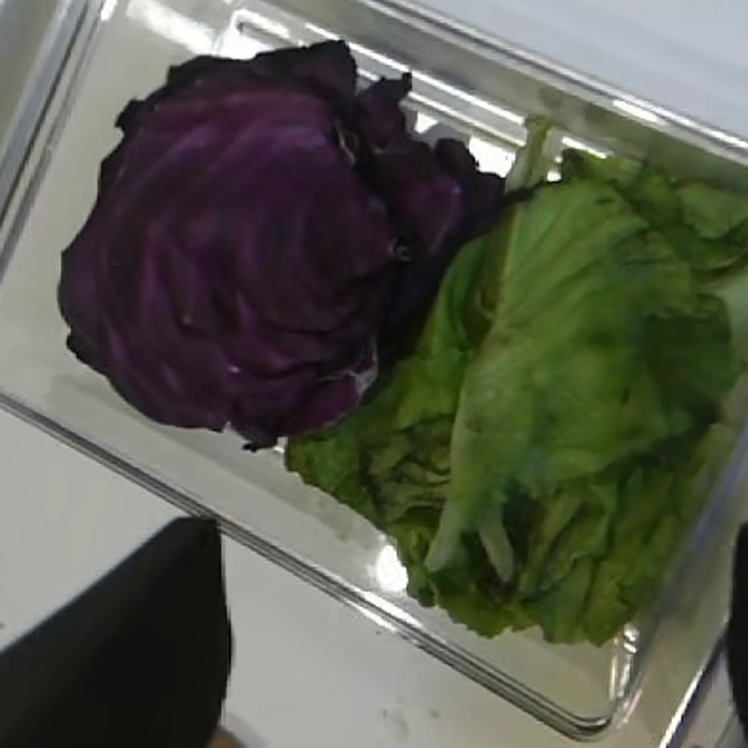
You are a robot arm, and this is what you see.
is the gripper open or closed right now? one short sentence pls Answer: The gripper is open, with its dark fingers wide apart.
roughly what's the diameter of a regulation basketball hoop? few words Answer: About 46 cm (18 inches)
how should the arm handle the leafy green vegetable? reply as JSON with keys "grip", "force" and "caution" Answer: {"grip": "wide grasp around the main body, not by a single leaf", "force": "low", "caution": "leaves can tear or bruise, so lift slowly"}
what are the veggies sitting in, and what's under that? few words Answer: A clear plastic bin on a white surface
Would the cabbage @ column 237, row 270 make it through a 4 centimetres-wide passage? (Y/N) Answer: N
